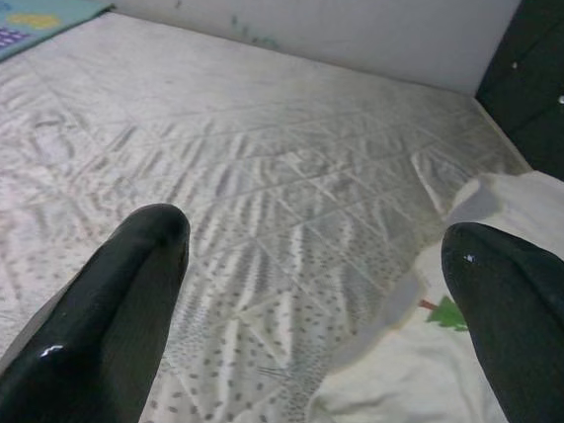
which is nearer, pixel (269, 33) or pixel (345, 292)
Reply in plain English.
Pixel (345, 292) sits closer.
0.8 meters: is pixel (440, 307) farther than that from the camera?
Nope
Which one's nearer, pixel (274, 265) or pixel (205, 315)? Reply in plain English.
It looks like pixel (205, 315) is nearer.
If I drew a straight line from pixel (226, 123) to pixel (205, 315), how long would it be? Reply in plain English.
My estimate is 0.469 meters.
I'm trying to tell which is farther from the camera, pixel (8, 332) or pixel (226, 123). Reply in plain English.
It's pixel (226, 123).
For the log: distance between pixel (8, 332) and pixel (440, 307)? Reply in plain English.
Straight line: 0.420 meters.
